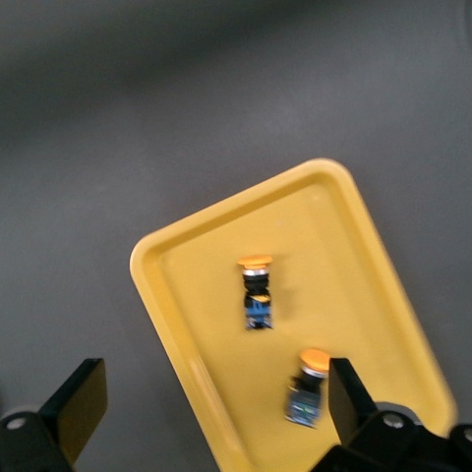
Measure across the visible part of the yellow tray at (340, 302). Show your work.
Actual span ≈ 26.4 cm
Edge pixels: (183, 386), (401, 286)
Span in the image = √((401 − 183)² + (386 − 286)²) = 240 px
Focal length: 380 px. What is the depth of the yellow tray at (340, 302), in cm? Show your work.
Depth = focal length × actual span / span in the image = 380 × 26.4 / 240 = 41.8 cm
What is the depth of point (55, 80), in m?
0.459
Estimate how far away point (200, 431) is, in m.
0.465
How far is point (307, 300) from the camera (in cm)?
43.9
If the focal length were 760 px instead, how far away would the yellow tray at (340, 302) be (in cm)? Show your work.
Depth = focal length × actual span / span in the image = 760 × 26.4 / 240 = 83.6 cm
